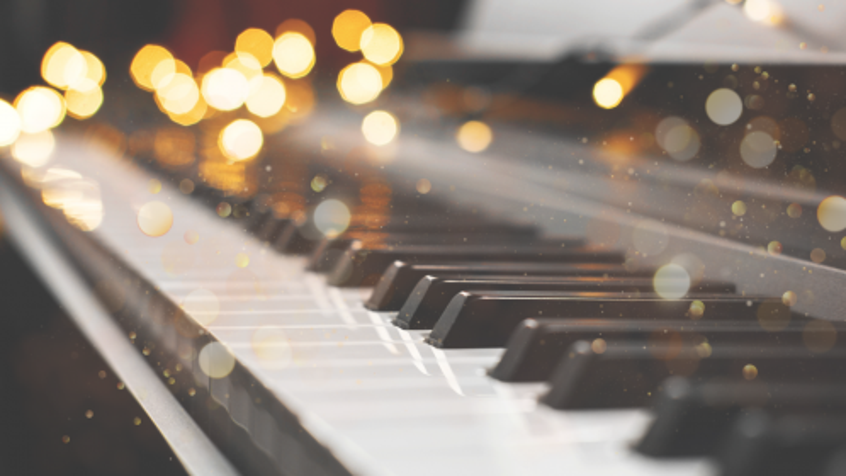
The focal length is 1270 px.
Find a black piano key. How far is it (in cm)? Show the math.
Position in the image: (522, 305)
Edges: (437, 322), (783, 305)
Apparent span = sqrt((783 - 437)**2 + (322 - 305)**2) = 346 px
Real span ~ 7.5 cm
Distance = focal length * real span / apparent span = 1270 * 7.5 / 346 = 27.5 cm
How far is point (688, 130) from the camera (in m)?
0.306
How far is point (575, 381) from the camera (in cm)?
25.2
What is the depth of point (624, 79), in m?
0.323
